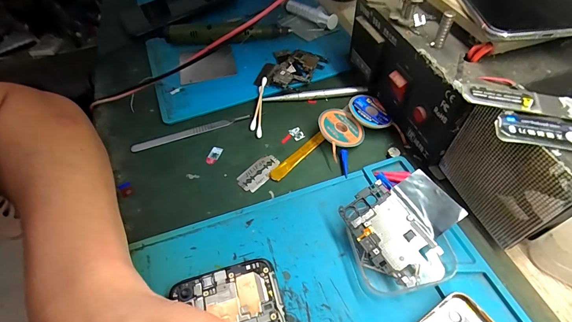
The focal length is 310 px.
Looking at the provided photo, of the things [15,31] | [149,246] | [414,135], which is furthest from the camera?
[15,31]

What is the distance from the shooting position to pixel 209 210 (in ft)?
0.84

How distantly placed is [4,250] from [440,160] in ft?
4.58

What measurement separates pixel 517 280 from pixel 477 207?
0.05 meters

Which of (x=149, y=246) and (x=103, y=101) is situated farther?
(x=103, y=101)

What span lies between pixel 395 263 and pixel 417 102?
0.13m

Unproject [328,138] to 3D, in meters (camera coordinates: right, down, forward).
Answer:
(0.039, -0.021, 0.281)

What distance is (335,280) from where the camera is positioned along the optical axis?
0.707 ft

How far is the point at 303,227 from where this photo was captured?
0.792ft

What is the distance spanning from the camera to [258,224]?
0.24 m

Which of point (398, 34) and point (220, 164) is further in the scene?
point (220, 164)

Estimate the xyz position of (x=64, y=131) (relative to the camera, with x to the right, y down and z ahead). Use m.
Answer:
(-0.177, -0.023, 0.246)

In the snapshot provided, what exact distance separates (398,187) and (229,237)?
13.5 centimetres

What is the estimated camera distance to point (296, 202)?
0.839 feet

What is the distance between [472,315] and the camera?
19.2 cm

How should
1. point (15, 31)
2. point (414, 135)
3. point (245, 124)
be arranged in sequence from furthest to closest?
point (15, 31), point (245, 124), point (414, 135)

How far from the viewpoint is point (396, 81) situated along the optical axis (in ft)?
0.86

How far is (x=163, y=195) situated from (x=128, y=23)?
57.5cm

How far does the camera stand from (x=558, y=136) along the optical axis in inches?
6.73

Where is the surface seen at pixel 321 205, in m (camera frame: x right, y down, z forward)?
(0.029, 0.036, 0.252)

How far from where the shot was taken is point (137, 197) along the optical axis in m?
0.27

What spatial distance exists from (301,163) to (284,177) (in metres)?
0.02

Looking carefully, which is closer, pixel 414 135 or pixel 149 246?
pixel 149 246
